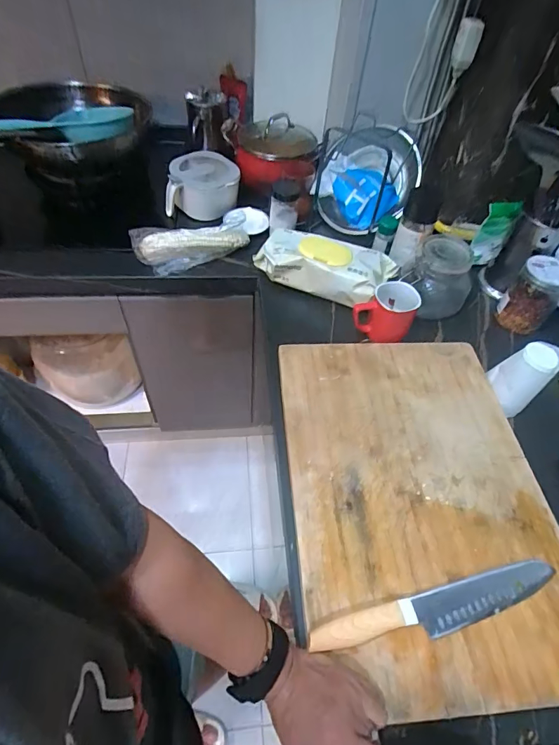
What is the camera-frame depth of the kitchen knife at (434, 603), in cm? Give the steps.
Edge pixels: (309, 651), (553, 577)
Actual size across the view ≈ 28.0 cm
Size in the image = sqrt((553 - 309)^2 + (651 - 577)^2) = 255 px
Focal length ≈ 420 px
Distance from the camera = focal length * actual size / size in the image = 420 * 28.0 / 255 = 46.1 cm
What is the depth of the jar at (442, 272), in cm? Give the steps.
Edge pixels: (437, 234), (437, 321)
Actual size across the view ≈ 15.5 cm
Size in the image = 321 - 234 = 87 px
Distance from the camera = focal length * actual size / size in the image = 420 * 15.5 / 87 = 74.8 cm
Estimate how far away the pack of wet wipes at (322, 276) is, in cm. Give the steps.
Edge pixels: (263, 243), (389, 280)
Actual size across the view ≈ 24.5 cm
Size in the image = sqrt((389 - 263)^2 + (280 - 243)^2) = 131 px
Distance from the camera = focal length * actual size / size in the image = 420 * 24.5 / 131 = 78.5 cm
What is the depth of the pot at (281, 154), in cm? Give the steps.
Edge pixels: (234, 148), (318, 148)
Actual size across the view ≈ 19.2 cm
Size in the image = 318 - 234 = 84 px
Distance from the camera = focal length * actual size / size in the image = 420 * 19.2 / 84 = 96.0 cm
